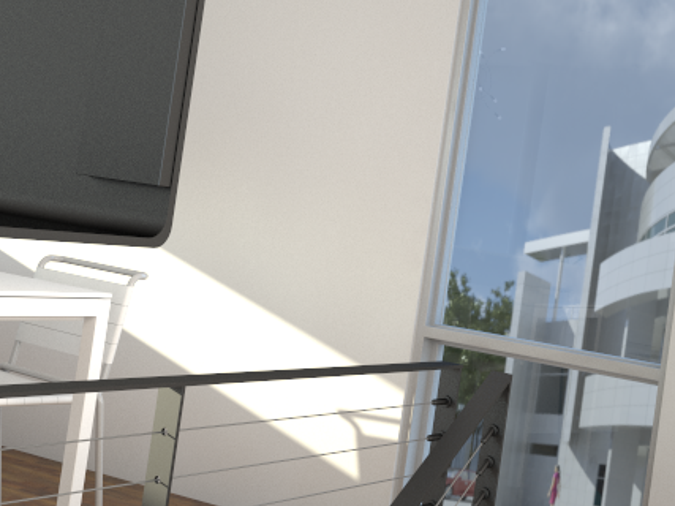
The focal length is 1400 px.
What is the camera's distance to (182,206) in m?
4.74

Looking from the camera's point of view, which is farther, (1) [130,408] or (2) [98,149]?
(1) [130,408]

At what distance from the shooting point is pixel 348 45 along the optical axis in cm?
440

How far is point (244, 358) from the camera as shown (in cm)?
457

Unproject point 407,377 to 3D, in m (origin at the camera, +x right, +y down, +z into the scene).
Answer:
(0.21, 0.37, 4.24)

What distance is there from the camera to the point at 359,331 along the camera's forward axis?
434 centimetres

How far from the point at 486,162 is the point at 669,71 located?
2.06 ft

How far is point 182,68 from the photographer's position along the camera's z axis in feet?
2.06

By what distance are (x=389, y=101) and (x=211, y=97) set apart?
2.28ft

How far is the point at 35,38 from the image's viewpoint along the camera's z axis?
0.68 m

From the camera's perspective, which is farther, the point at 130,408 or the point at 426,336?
the point at 130,408

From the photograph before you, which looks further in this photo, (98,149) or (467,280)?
(467,280)

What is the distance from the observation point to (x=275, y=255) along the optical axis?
14.8 ft

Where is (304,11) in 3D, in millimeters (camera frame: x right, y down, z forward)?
(-107, -777, 4502)

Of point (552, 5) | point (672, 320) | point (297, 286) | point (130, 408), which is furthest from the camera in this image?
point (130, 408)

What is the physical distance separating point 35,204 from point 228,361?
3.95 meters

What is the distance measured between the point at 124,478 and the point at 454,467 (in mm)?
1205

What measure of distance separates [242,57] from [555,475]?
1.69m

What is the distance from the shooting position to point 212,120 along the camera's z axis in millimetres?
4684

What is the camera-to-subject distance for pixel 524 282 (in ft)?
13.5

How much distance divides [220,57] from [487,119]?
996 millimetres

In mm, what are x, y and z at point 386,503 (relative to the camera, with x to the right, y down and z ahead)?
(150, 749, 4260)

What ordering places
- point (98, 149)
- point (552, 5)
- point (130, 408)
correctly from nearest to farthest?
point (98, 149) < point (552, 5) < point (130, 408)
